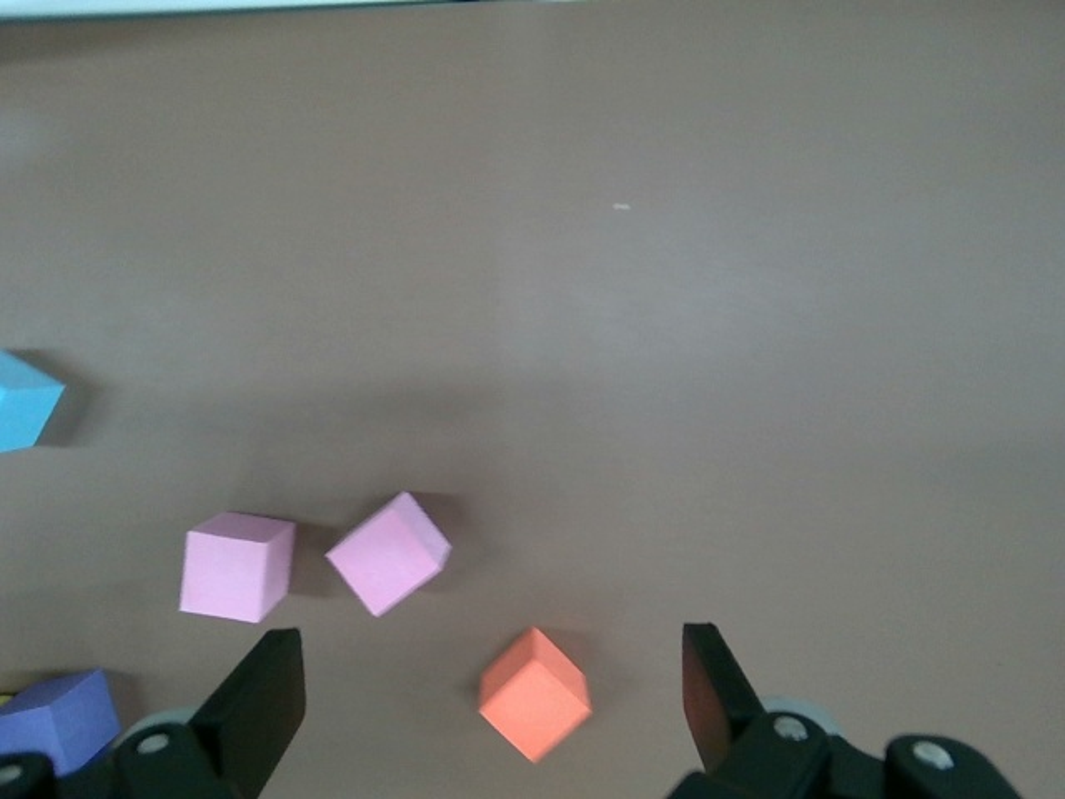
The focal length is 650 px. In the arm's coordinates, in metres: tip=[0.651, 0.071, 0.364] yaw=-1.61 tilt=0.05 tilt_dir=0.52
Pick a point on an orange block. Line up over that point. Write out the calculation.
Orange block: pixel (536, 698)
Going straight down, the gripper lands at: (531, 442)
Gap right in the picture ≈ 0.003 m
Gap up in the picture ≈ -0.188 m
Picture right, in the arm's axes = (cos(yaw), sin(yaw)) = (cos(-1.61), sin(-1.61)) = (-0.039, -0.999)
Picture up, in the arm's axes = (-sin(yaw), cos(yaw)) = (0.999, -0.039)
Move = gap right × picture right + gap up × picture up = 0.003 × (-0.039, -0.999) + (-0.188) × (0.999, -0.039) = (-0.188, 0.004) m
Goal = tip + move = (0.651, 0.071) + (-0.188, 0.004) = (0.463, 0.075) m
Length of the move = √((-0.188)² + 0.004²) = 0.188 m
Lined up to begin with (within 0.02 m)? 0.188 ≥ 0.02, so no
